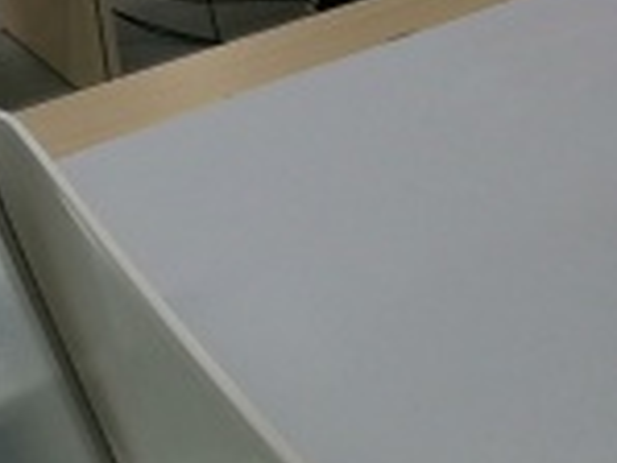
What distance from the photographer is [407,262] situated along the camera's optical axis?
356 millimetres

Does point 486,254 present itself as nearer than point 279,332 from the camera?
No

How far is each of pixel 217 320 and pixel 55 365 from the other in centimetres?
8.5

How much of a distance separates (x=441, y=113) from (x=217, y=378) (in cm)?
31.0

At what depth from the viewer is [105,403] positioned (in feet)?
0.821

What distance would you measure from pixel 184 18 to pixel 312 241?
1.889 meters

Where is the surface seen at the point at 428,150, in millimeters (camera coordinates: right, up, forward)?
(55, 36, 425)

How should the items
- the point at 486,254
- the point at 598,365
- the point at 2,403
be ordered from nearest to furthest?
1. the point at 2,403
2. the point at 598,365
3. the point at 486,254

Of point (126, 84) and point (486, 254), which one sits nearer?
point (486, 254)

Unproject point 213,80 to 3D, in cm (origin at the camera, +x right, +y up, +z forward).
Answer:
(-5.6, 8.7, 53.4)

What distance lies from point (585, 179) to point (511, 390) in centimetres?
14.1

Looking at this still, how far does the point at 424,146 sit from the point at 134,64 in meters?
1.649

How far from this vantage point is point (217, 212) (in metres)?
0.384

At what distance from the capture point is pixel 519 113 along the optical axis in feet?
1.488

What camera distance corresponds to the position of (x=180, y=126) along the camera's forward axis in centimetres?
44.7

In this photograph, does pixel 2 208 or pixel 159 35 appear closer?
pixel 2 208

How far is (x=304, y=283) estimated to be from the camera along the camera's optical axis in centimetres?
34.5

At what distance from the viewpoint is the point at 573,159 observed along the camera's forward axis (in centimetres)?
41.9

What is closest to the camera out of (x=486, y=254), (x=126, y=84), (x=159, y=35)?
(x=486, y=254)

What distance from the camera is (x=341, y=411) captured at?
28.9 centimetres

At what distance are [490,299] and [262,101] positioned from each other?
184mm

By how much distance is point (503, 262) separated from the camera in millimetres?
356

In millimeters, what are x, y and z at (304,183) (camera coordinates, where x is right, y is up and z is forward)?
(-2, 20, 404)
